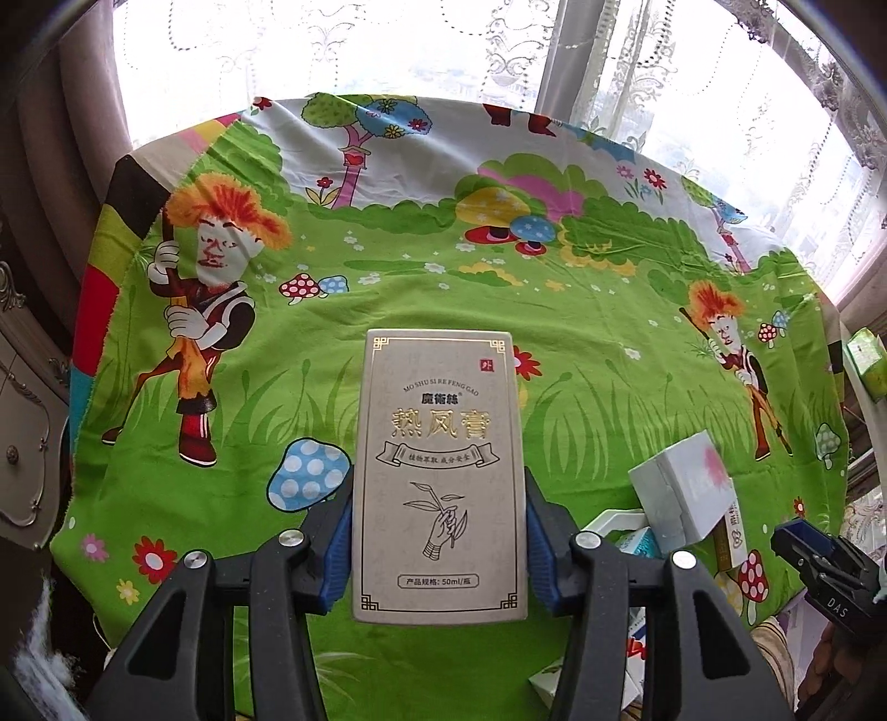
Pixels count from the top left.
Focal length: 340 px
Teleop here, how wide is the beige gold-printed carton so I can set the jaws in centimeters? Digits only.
5.2
